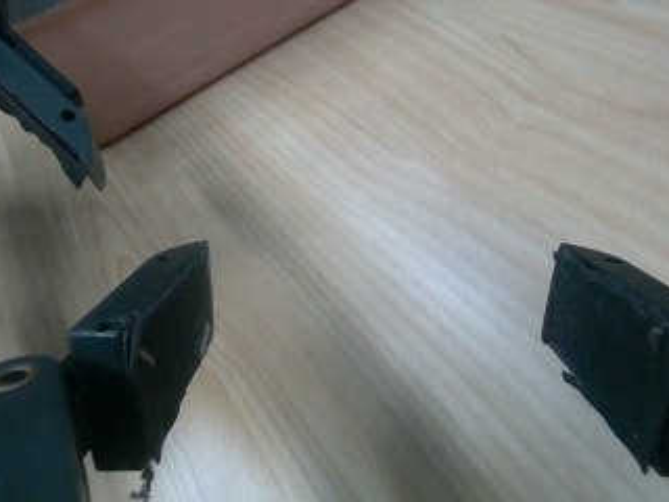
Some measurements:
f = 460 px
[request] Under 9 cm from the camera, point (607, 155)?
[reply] no
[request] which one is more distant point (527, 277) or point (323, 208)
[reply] point (323, 208)
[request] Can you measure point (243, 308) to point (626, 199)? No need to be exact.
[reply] About 15 cm apart.
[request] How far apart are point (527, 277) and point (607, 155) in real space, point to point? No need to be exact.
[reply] 7 cm
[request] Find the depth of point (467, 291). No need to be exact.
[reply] The depth is 16 cm.
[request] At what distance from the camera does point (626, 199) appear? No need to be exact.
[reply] Looks like 17 cm.
